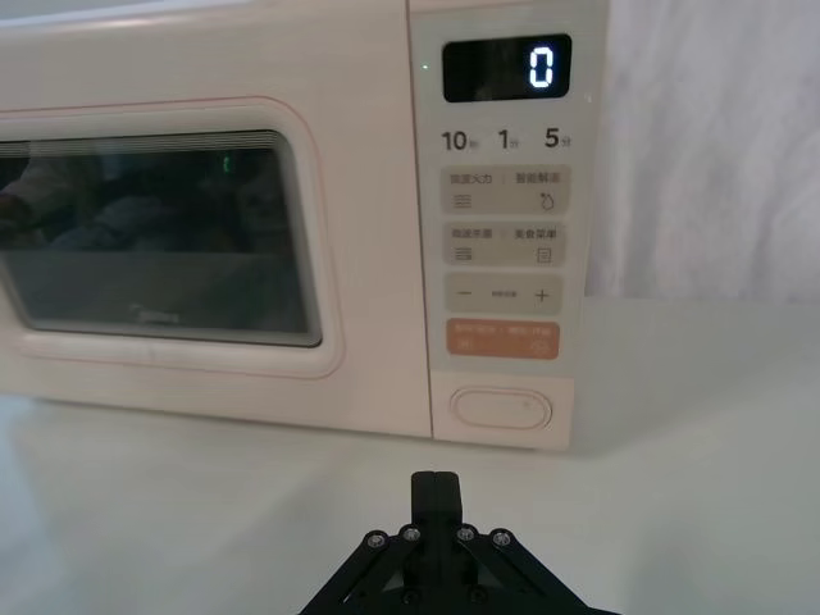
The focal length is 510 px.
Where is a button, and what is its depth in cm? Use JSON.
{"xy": [500, 408], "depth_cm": 28.9}
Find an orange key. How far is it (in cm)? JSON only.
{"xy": [502, 338], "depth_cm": 26.8}
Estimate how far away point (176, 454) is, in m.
0.331
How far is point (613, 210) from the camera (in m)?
0.558
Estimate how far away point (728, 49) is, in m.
0.463
